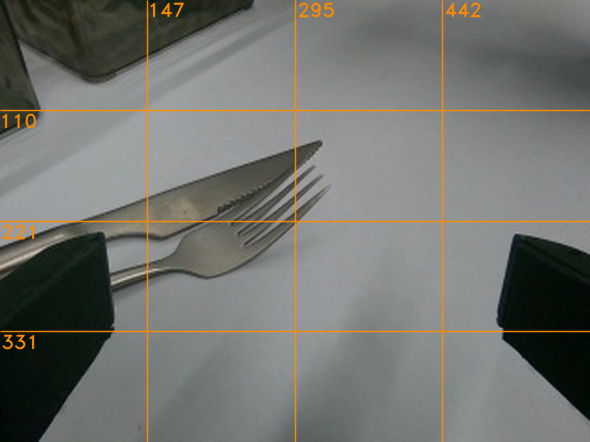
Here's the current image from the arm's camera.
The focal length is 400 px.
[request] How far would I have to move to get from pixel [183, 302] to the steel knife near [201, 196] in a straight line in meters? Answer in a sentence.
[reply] The distance from pixel [183, 302] to the steel knife near [201, 196] is 0.051m.
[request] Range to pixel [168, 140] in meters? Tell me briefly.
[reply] The camera depth at pixel [168, 140] is 0.195m.
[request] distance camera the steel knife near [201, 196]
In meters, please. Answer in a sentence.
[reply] Along the camera's viewing axis, the steel knife near [201, 196] is 0.175m out.
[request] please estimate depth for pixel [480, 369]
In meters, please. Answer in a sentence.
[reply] From the look of it, pixel [480, 369] is 0.151m from the camera.
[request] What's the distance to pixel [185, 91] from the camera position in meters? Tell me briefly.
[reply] Along the camera's viewing axis, pixel [185, 91] is 0.221m out.
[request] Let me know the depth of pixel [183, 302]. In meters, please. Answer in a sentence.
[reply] Relative to the camera, pixel [183, 302] sits at a depth of 0.144m.
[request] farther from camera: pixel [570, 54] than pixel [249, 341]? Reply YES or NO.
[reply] YES
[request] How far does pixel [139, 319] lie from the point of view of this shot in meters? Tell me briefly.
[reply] From the lens, pixel [139, 319] is about 0.137m away.
